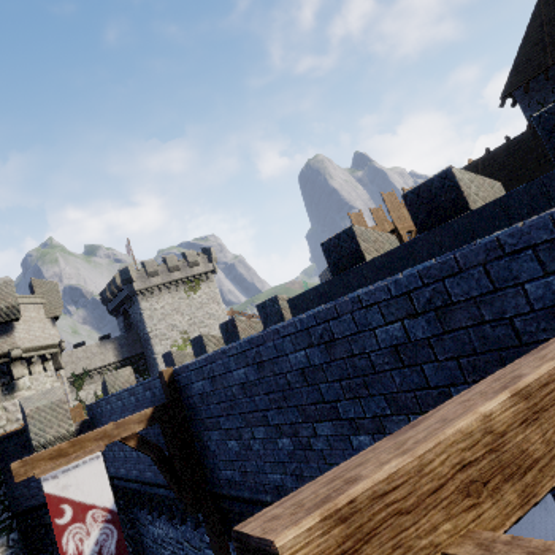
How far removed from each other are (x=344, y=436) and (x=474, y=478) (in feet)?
17.3

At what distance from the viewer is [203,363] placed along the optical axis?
32.2 feet

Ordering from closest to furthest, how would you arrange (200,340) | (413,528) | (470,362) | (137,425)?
(413,528) < (470,362) < (137,425) < (200,340)

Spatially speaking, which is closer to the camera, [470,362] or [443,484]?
[443,484]

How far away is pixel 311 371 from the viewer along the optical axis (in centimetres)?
698

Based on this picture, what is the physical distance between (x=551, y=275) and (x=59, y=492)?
9031mm

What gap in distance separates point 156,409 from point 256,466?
117 inches

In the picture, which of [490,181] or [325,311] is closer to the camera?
[325,311]

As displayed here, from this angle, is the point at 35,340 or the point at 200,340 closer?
the point at 200,340

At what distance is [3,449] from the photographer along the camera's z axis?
18.0 m

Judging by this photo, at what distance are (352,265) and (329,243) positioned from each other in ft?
2.94

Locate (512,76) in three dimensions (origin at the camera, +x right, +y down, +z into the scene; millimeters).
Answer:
(14784, -12729, 31456)

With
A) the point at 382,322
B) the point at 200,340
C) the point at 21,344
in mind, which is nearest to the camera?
the point at 382,322

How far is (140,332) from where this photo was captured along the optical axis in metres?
56.4

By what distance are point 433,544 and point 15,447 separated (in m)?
20.0

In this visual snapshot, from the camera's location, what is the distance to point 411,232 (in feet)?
96.8

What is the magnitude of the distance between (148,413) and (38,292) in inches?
705

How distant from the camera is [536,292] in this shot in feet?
13.7

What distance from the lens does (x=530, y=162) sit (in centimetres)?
2933

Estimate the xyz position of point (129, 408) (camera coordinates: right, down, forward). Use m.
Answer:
(-4.23, 3.63, 14.66)

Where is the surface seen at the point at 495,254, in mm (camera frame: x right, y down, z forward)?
(1831, -215, 4364)

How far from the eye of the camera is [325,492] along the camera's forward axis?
1.50 m

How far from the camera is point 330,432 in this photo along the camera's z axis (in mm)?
6967
